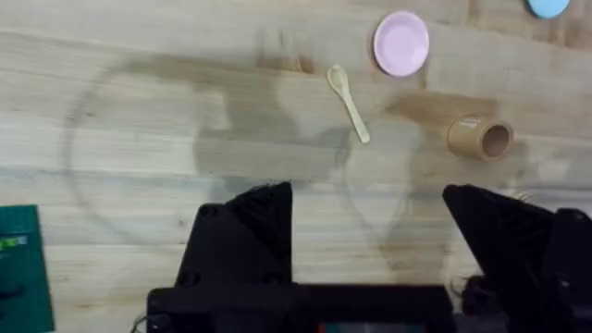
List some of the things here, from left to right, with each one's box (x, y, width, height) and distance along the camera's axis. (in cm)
green box: [0, 205, 55, 128]; 39.0 cm
wooden spoon: [327, 65, 43, 78]; 43.0 cm
pink plate: [374, 11, 55, 66]; 43.7 cm
brown tape roll: [447, 116, 66, 45]; 44.0 cm

